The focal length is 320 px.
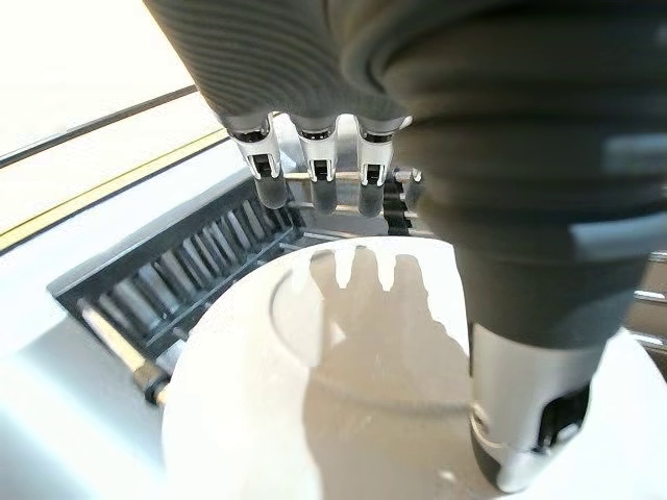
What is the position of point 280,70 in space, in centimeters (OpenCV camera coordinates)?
(-1.4, -4.5, 7.4)

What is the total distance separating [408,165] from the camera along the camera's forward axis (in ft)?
0.209

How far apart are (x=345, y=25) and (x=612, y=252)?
2.19 inches

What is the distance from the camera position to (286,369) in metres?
0.134

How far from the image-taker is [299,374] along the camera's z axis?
0.133 m

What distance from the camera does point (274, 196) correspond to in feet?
0.557

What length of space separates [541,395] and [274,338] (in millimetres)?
104

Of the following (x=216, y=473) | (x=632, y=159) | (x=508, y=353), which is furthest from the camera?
(x=216, y=473)

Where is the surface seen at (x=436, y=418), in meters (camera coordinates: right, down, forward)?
(0.034, 0.053, 0.116)

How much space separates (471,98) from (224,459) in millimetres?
122

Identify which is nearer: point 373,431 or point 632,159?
point 632,159

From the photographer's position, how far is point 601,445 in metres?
0.094

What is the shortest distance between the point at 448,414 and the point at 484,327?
0.063 m

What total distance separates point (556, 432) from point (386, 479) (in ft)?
0.180

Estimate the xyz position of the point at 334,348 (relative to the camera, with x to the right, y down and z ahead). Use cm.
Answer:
(-0.3, 3.4, 14.0)

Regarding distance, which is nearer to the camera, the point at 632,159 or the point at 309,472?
the point at 632,159

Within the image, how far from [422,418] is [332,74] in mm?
110

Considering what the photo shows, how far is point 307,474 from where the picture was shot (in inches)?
4.20

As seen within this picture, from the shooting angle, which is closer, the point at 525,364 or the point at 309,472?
the point at 525,364

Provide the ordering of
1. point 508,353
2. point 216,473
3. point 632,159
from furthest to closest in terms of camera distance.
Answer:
point 216,473 → point 508,353 → point 632,159

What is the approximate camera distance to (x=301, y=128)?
133 millimetres

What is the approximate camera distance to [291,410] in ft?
0.401

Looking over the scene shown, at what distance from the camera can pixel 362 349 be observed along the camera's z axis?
0.452ft
